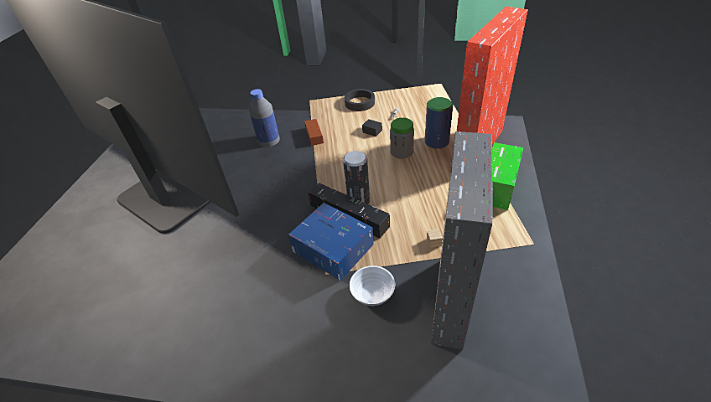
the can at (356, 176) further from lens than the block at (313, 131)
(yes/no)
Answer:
no
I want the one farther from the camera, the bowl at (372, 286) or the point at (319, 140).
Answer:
point at (319, 140)
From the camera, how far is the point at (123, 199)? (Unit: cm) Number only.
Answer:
103.3
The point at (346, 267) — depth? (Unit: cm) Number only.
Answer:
82.1
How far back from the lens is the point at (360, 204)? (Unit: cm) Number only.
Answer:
91.2
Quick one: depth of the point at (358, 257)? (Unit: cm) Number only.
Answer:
84.6
